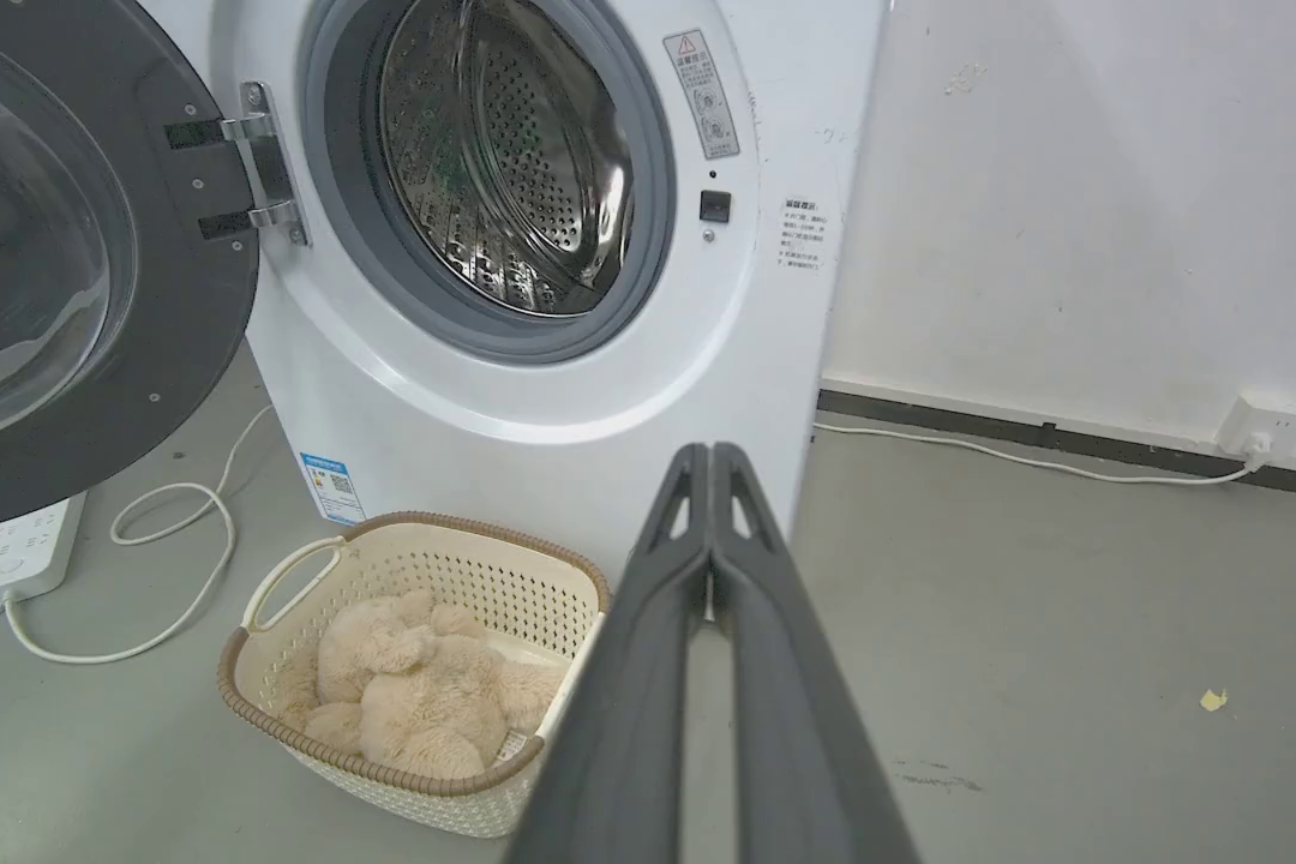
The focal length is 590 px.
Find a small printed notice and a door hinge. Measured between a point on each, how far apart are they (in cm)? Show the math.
Small printed notice: pixel (803, 217), depth ≈ 40.3 cm
Door hinge: pixel (249, 130), depth ≈ 48.8 cm
Gap across the image ≈ 46.7 cm
Depth gap = 48.8 - 40.3 = 8.5 cm
Straight-line distance = √(gap across the image² + depth gap²) = √(46.7² + 8.5²) = 47.5 cm
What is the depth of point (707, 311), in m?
0.479
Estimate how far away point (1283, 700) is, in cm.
63.1
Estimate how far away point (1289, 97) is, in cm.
68.2
